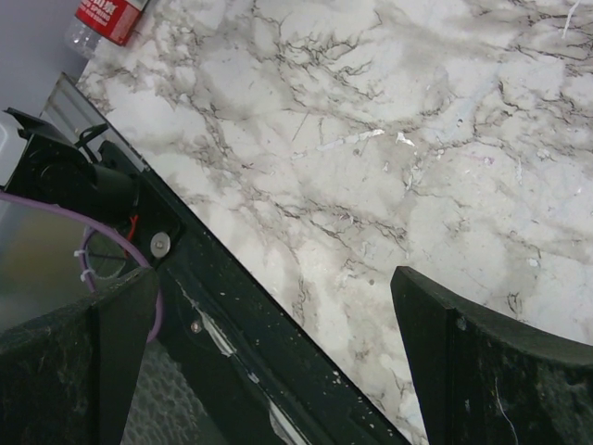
Depth estimate for the surface at 535,335, please. (in inches)
Answer:
The depth of the surface at 535,335 is 3.3 inches.
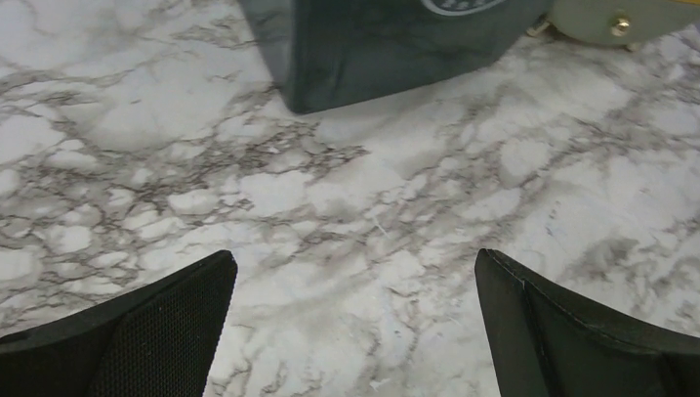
Depth estimate for the surface at 423,116, please. (in inches)
Answer:
The depth of the surface at 423,116 is 17.4 inches.
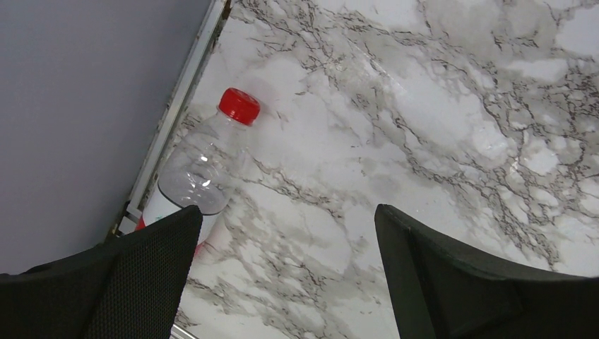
Depth estimate for the surface at 462,147, please. (in inches)
Answer:
The depth of the surface at 462,147 is 10.1 inches.
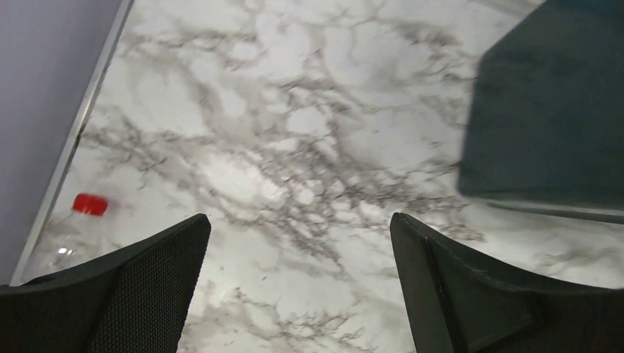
Depth estimate for the surface at 246,81, please. (in inches)
Answer:
The depth of the surface at 246,81 is 16.5 inches.
